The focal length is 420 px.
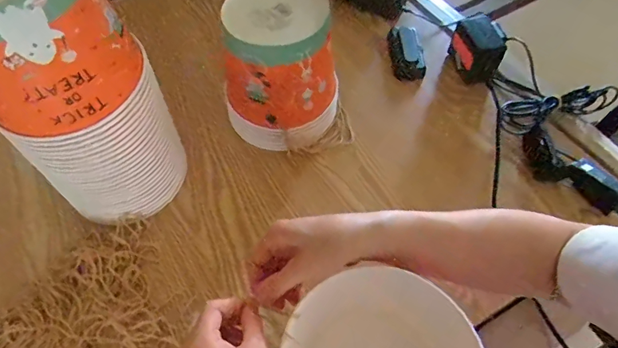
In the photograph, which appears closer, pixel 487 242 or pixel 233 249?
pixel 487 242

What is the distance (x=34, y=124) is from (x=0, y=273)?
26.2cm

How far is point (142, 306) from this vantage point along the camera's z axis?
1.588ft

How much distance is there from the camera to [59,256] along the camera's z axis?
0.516 meters

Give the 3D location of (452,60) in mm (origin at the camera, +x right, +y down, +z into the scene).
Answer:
(233, -185, 687)

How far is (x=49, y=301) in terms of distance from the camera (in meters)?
0.473

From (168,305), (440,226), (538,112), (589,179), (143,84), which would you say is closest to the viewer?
(440,226)

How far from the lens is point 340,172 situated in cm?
60.0

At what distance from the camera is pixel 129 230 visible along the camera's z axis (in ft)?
1.716

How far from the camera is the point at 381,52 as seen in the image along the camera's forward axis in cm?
68.5

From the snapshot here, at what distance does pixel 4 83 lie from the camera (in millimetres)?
334

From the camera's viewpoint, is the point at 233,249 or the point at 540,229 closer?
the point at 540,229

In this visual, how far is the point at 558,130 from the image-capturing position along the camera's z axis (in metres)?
0.614

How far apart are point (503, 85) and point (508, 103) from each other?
0.097 ft

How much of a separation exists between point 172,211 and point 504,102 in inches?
20.41

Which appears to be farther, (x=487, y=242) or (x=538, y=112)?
(x=538, y=112)

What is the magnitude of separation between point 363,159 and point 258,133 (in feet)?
0.525

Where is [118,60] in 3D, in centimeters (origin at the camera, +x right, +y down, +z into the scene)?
(-18.1, -10.8, 38.6)

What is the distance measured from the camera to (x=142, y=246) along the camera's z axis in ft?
1.709

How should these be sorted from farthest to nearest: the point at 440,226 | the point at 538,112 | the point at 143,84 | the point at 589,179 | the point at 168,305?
the point at 538,112
the point at 589,179
the point at 168,305
the point at 143,84
the point at 440,226

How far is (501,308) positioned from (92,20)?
0.515m

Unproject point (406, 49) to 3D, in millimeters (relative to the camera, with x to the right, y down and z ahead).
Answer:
(158, -202, 684)

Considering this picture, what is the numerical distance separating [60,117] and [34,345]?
0.833 feet
